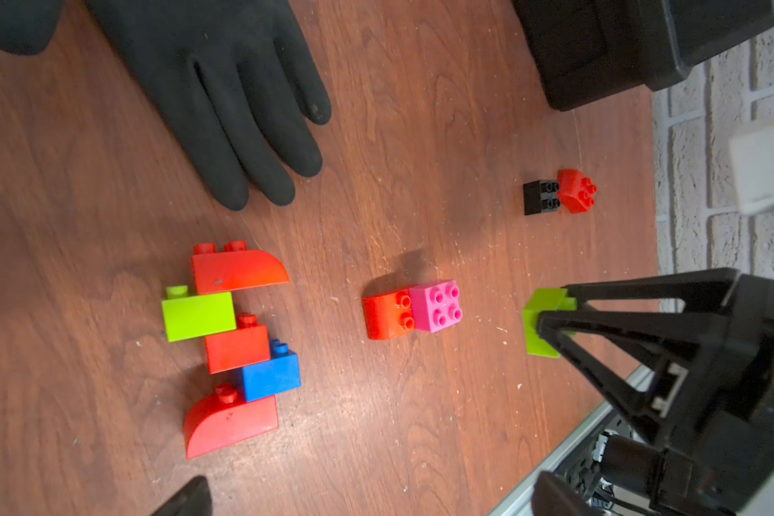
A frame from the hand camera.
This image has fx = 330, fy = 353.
Where do I need to move, side to side and up and down, to be pointing at the black glove seen at (218, 60), in centimetres? A rough figure will do. Tell me briefly.
Answer:
8 centimetres left and 11 centimetres up, roughly.
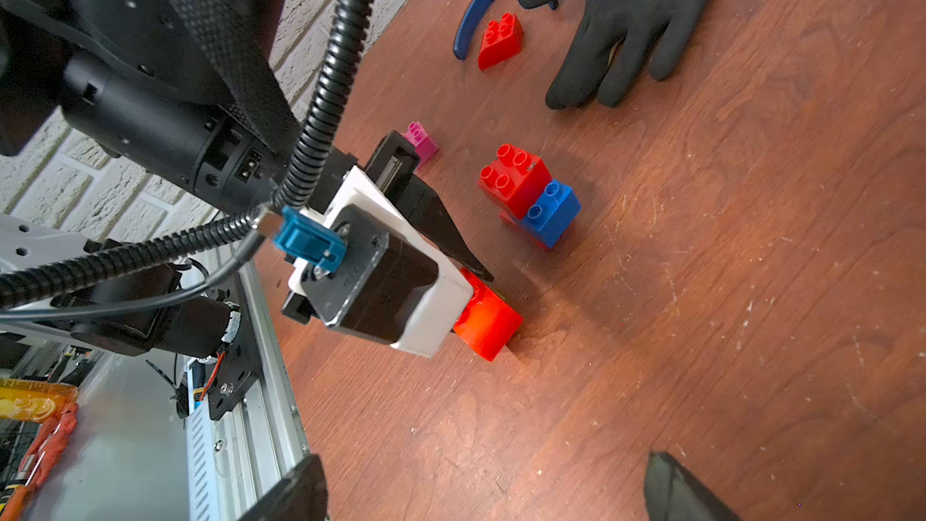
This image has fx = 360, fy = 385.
Where do I need to move, side to side and up and down, to be pointing at the red lego brick seen at (504, 33), in centimetres? A rough figure will do. Tell me briefly.
Answer:
1 centimetre right and 13 centimetres up, roughly.
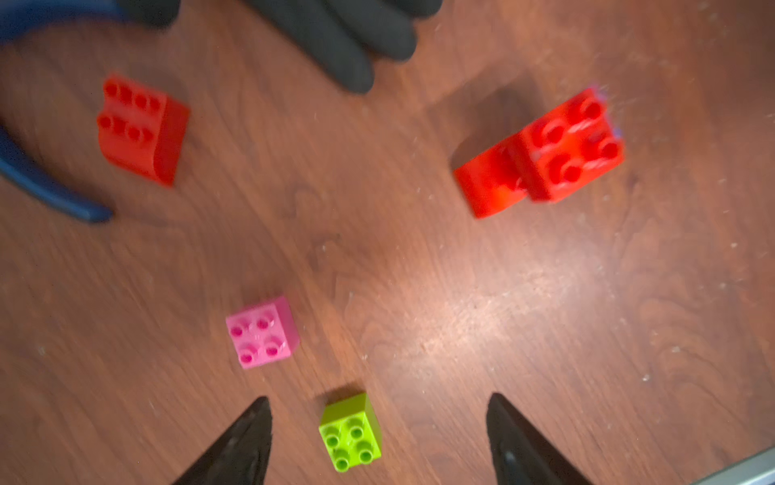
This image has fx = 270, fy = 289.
Where do I need to move, side to side and up and down, to be pointing at the small red studded plastic brick seen at (141, 120), in centimetres? A rough figure will do. Tell me briefly.
Answer:
13 centimetres left and 8 centimetres up, roughly.
